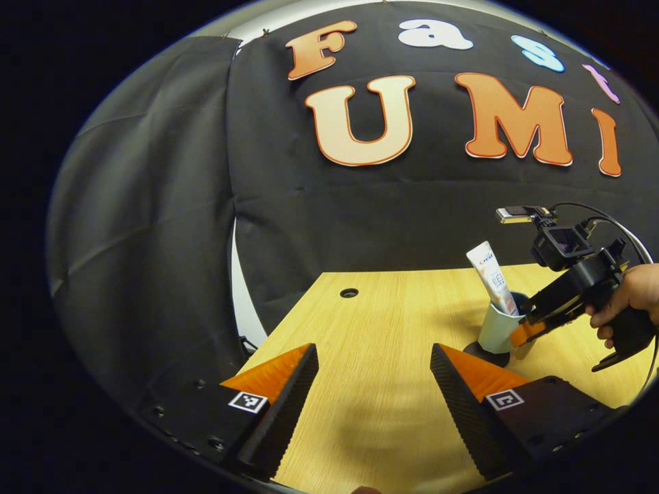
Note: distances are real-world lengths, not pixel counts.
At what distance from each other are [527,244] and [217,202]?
3.529ft

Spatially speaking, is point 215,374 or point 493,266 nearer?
point 493,266

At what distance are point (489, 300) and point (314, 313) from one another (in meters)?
0.491

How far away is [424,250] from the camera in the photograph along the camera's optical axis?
0.678 m

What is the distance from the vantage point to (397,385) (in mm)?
300

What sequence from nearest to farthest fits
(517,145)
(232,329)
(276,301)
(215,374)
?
(517,145) → (215,374) → (232,329) → (276,301)

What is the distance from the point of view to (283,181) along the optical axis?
69.7cm

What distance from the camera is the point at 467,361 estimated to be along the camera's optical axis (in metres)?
0.096

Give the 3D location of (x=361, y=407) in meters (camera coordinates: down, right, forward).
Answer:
(0.301, 0.035, 0.268)

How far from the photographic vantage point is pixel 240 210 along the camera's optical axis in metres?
0.723

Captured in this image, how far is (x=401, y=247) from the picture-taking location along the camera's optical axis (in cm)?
69.6

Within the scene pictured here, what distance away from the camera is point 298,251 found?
782 mm

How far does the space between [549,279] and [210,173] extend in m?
1.177

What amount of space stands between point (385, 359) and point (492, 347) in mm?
211

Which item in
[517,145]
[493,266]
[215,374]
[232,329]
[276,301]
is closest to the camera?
[493,266]

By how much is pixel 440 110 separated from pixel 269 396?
2.397ft

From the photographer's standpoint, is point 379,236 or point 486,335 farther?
point 379,236

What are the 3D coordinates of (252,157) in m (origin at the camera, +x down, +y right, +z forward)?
(-0.339, -0.273, 0.661)

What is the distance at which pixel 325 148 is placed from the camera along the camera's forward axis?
24.84 inches

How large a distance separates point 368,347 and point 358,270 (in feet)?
1.298

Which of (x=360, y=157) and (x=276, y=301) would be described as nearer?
(x=360, y=157)

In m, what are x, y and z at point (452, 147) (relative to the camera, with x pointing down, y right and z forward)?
(-0.332, 0.337, 0.499)

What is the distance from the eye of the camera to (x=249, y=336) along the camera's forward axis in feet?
3.341
